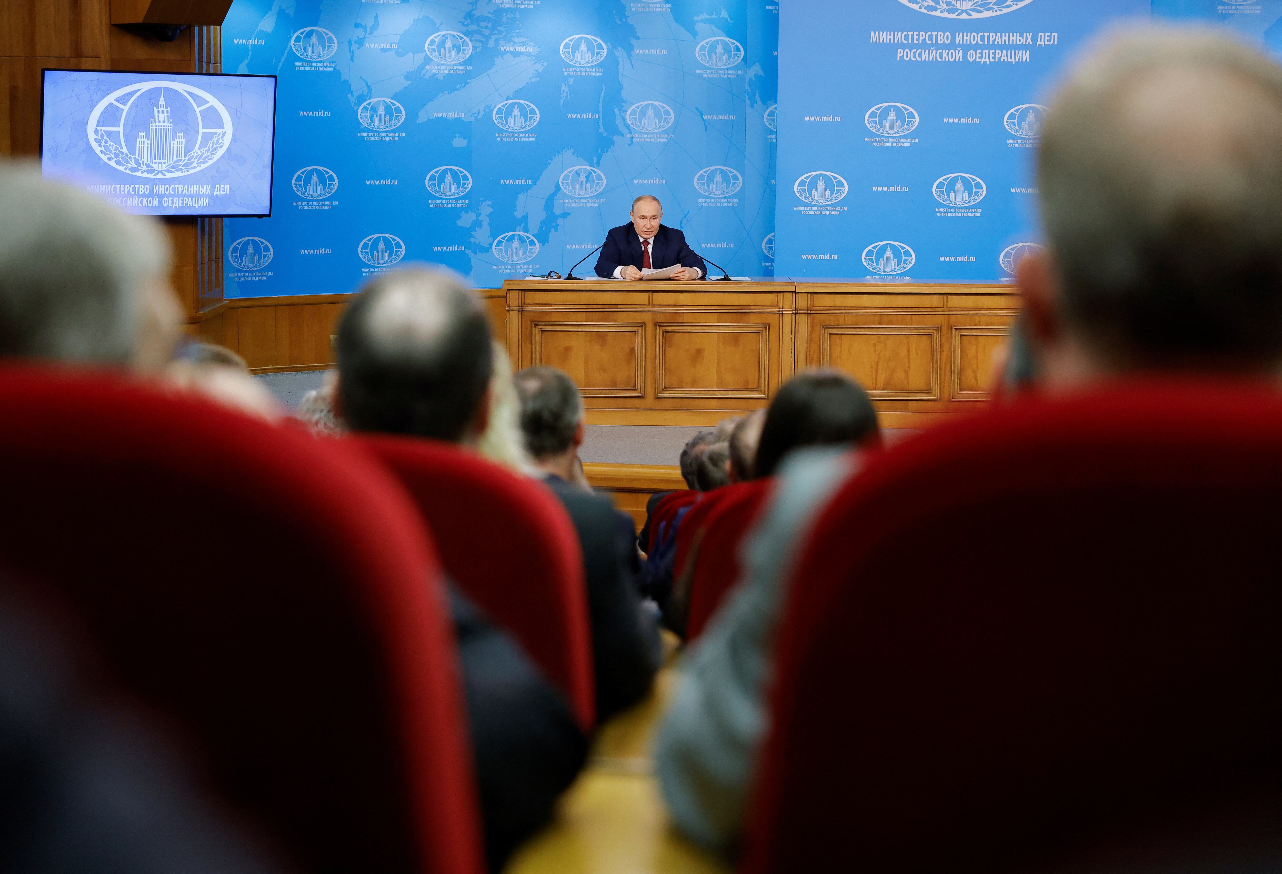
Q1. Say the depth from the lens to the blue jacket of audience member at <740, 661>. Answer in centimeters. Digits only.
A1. 273.1

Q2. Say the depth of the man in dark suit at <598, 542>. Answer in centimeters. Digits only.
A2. 332.9

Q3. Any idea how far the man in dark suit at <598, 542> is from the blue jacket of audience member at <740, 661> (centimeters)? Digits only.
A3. 66.3

